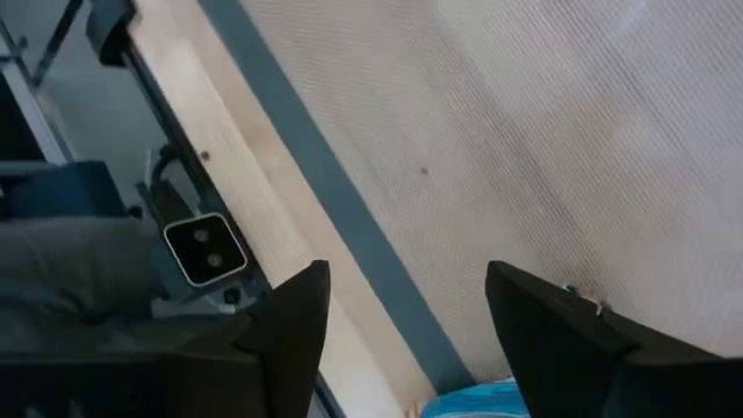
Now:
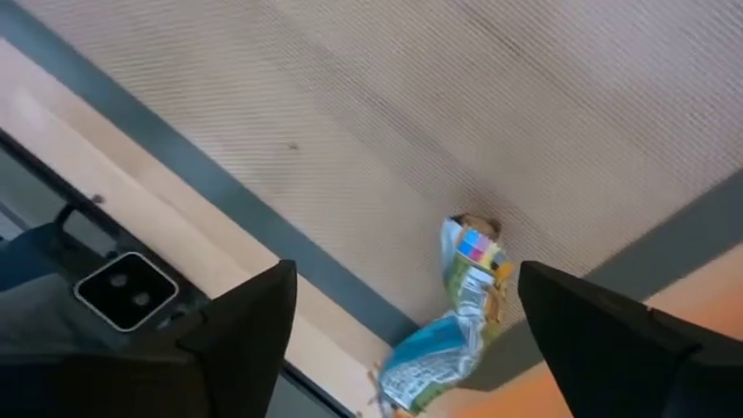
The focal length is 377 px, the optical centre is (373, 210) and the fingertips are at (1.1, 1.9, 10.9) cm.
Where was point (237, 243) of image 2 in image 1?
[323, 239]
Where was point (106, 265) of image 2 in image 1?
[194, 218]
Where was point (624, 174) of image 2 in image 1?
out of view
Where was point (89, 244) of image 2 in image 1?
[181, 194]
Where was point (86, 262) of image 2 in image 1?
[176, 210]
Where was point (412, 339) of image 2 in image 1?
[464, 393]
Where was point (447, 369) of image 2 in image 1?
out of view
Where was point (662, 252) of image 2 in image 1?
out of view
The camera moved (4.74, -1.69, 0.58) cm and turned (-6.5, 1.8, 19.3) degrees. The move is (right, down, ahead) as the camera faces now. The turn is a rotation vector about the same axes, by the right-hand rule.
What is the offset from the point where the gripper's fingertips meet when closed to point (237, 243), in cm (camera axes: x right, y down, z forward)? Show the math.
Match in image 1: (323, 239)
Lens distortion: small
Without the rotation = (323, 239) rotated by (6.5, -1.8, -19.3) degrees = (317, 214)
Disparity in x = 317 - 237 = 80 px
Pixels from centre = 317 - 373 = -56 px
Depth = (focal length * move right - pixels from centre * move ahead) / disparity = (377 * 4.74 - (-56) * 0.58) / 80 = (1786.98 - (-32.48)) / 80 = 1819.46 / 80 = 22.7 cm
Right of the camera = (x - centre x) * depth / focal length = (237 - 373) * 22.7 / 377 = -8.2 cm
Down from the camera = (y - centre y) * depth / focal length = (243 - 210) * 22.7 / 377 = 2.0 cm
From the fingertips = (right, down, depth) - fingertips = (-8.2, 2.0, 22.7) - (1.1, 1.9, 10.9) = (-9.3, 0.1, 11.8) cm
Between the fingers? no
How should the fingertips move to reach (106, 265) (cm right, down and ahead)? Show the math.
Match in image 1: (194, 218)
Lens distortion: small
Without the rotation = (194, 218) rotated by (6.5, -1.8, -19.3) degrees = (186, 237)
Disparity in x = 186 - 106 = 80 px
Pixels from centre = 186 - 373 = -187 px
Depth = (focal length * move right - pixels from centre * move ahead) / disparity = (377 * 4.74 - (-187) * 0.58) / 80 = (1786.98 - (-108.46)) / 80 = 1895.44 / 80 = 23.7 cm
Right of the camera: about -17.0 cm
Down from the camera: about 3.5 cm
From the fingertips = (right, down, depth) - fingertips = (-17.0, 3.5, 23.7) - (1.1, 1.9, 10.9) = (-18.1, 1.6, 12.8) cm
Between the fingers? no
